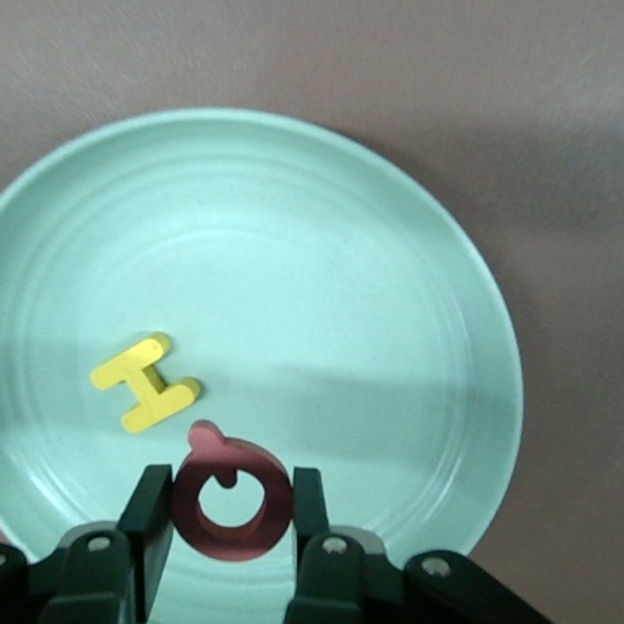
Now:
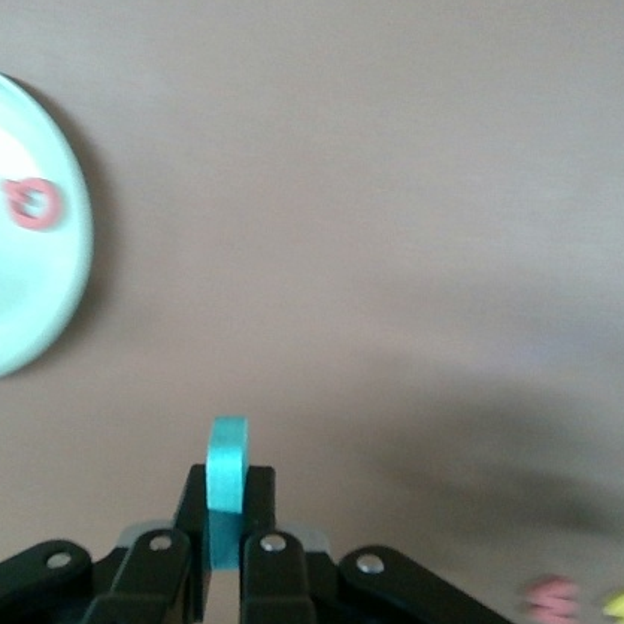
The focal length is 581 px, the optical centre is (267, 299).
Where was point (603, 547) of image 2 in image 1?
out of view
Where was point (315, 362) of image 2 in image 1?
out of view
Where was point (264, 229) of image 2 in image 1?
out of view
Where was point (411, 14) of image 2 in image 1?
out of view
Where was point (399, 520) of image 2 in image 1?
out of view
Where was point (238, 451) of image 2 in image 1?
moved
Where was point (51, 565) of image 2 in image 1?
on the gripper
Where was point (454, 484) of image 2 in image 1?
out of view
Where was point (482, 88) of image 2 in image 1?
out of view
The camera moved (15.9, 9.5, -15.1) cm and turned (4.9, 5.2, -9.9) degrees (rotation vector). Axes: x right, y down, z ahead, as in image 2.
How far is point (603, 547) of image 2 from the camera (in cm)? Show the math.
In image 1: out of view, so can't triangulate
Depth by eye ≈ 38.5 cm
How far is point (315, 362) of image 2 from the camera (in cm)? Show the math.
In image 1: out of view, so can't triangulate
Depth by eye ≈ 37.0 cm
